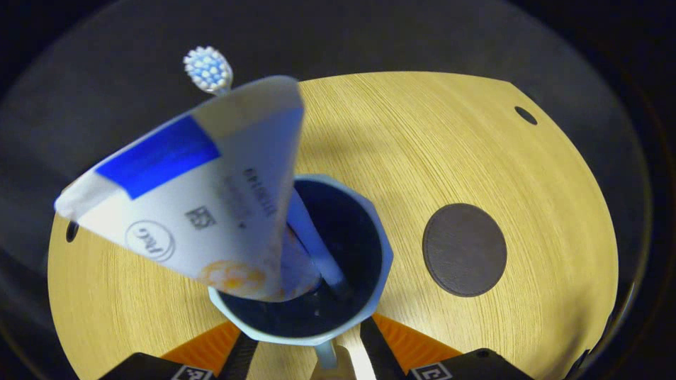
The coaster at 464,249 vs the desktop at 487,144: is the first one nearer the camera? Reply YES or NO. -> YES.
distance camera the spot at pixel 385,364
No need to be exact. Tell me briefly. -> It's about 3 inches away.
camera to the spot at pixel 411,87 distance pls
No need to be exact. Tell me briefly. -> Estimated at 14 inches.
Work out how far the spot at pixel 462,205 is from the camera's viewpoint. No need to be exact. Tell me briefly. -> The camera is 9 inches from the spot at pixel 462,205.
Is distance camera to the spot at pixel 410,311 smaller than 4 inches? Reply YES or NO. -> NO.
